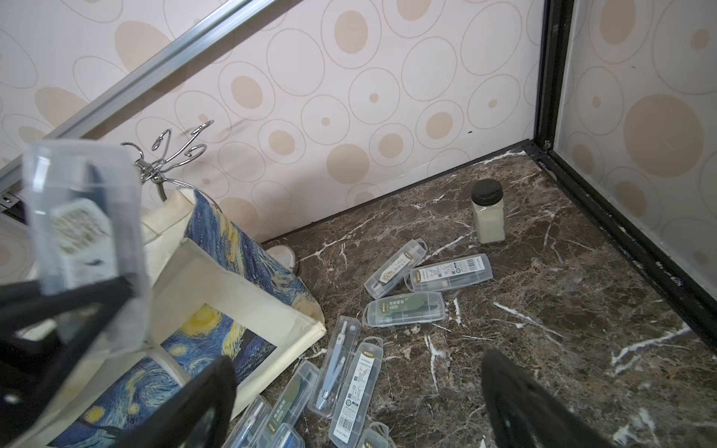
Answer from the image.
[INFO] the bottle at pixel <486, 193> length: 10.6 cm
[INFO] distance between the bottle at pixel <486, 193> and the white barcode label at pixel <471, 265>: 11.0 cm
